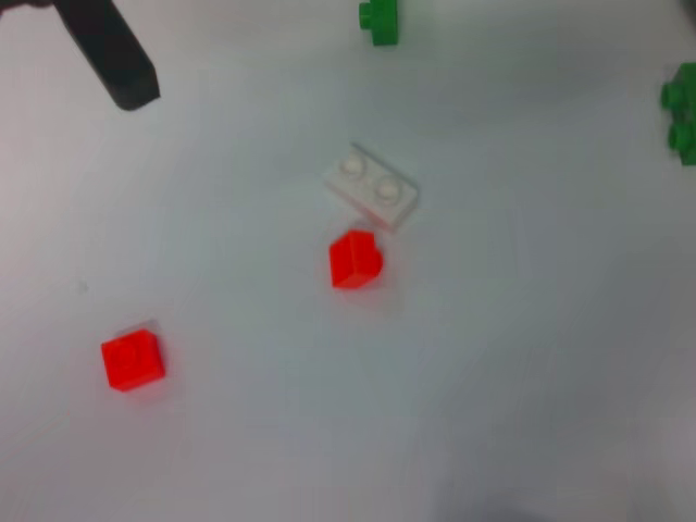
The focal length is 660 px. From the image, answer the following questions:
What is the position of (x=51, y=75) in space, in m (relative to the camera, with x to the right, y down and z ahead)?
(-0.119, -0.075, 0.263)

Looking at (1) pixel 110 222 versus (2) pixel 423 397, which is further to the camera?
(1) pixel 110 222

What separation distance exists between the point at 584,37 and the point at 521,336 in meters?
0.12

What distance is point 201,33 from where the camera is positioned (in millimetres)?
263

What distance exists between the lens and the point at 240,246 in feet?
0.77

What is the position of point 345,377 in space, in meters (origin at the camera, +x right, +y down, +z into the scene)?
(-0.003, 0.037, 0.217)

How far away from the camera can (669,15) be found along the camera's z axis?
0.807 ft

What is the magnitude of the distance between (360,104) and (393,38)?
0.090ft

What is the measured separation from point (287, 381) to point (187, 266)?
5.5 cm

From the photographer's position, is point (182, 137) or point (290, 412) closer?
point (290, 412)

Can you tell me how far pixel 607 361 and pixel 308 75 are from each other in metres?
0.15

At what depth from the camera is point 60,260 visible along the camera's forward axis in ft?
0.78

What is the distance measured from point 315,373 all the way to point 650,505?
10.9 centimetres

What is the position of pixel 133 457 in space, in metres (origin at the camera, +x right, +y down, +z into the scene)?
(-0.071, 0.062, 0.215)

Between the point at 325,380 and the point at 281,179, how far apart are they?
7.5 cm

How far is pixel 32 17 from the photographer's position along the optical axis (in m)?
0.27

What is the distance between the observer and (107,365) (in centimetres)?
21.7

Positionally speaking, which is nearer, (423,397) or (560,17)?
(423,397)

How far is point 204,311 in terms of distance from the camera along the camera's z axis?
8.96 inches

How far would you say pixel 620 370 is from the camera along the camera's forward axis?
210 millimetres

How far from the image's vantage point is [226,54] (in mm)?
259
